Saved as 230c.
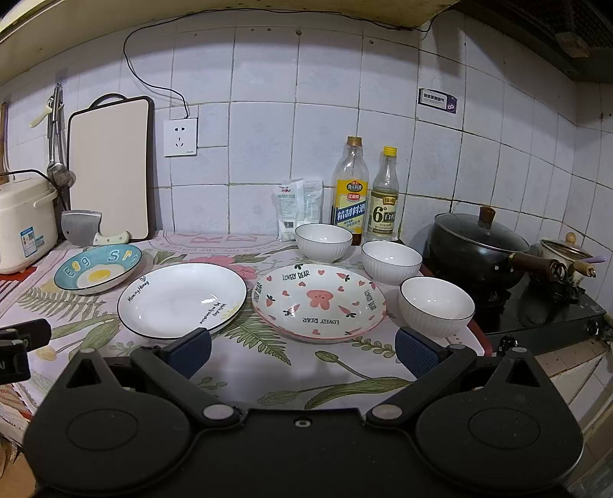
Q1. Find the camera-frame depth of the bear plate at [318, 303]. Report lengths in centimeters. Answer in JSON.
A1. {"answer_cm": 44.4}

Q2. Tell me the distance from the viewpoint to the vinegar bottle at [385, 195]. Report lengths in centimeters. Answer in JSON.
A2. {"answer_cm": 63.9}

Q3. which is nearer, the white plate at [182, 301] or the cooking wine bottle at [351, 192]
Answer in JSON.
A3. {"answer": "white plate"}

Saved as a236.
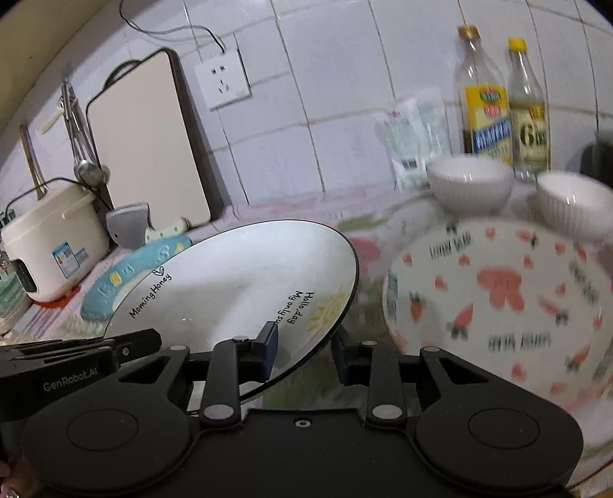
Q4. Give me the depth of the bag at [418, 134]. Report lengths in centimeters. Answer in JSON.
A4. {"answer_cm": 37.4}

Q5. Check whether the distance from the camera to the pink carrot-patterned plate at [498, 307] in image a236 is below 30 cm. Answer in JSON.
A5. {"answer": true}

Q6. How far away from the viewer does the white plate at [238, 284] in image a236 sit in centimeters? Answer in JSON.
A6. {"answer_cm": 22.0}

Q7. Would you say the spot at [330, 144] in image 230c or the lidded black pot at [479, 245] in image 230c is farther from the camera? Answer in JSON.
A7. {"answer": "spot at [330, 144] in image 230c"}

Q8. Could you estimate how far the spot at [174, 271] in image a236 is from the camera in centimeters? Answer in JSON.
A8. {"answer_cm": 23.4}

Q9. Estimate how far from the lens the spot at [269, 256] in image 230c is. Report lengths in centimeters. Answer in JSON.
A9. {"answer_cm": 60.4}

